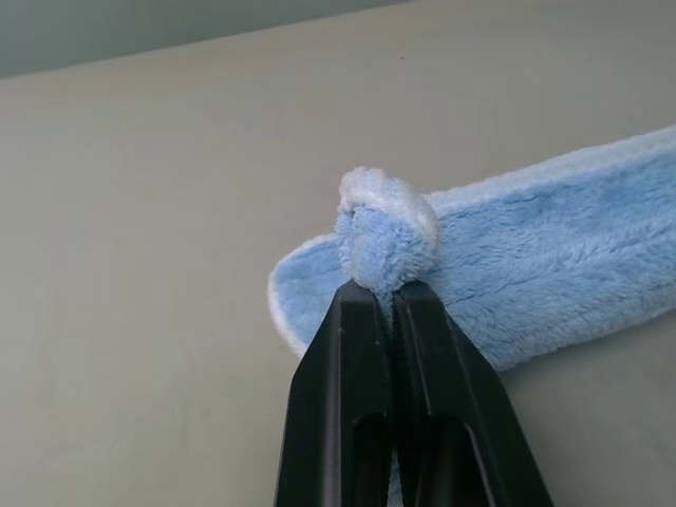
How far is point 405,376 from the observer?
69 millimetres

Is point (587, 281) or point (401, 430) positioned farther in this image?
point (587, 281)

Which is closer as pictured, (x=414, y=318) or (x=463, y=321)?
(x=414, y=318)

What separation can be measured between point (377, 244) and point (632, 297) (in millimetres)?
80

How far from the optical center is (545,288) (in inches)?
4.33

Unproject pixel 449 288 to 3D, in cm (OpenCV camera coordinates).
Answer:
(2.8, 0.9, 10.6)

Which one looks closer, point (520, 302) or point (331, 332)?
point (331, 332)

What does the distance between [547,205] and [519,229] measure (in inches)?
0.47

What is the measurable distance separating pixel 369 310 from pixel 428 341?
1.2cm

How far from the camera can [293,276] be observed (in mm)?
138

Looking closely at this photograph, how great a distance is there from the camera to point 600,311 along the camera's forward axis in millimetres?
113

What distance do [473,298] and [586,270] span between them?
34 mm

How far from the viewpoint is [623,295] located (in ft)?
0.372

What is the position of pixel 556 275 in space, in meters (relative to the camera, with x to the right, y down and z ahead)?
(0.058, 0.005, 0.111)

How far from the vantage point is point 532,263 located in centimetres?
11.1

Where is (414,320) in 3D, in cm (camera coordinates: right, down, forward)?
(1.3, 1.1, 7.3)

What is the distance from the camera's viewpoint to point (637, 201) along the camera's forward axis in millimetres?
118

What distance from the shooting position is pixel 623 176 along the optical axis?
119 millimetres

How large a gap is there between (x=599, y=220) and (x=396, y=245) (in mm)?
70

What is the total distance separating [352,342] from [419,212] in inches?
1.25

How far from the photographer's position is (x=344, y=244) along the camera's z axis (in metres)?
0.102
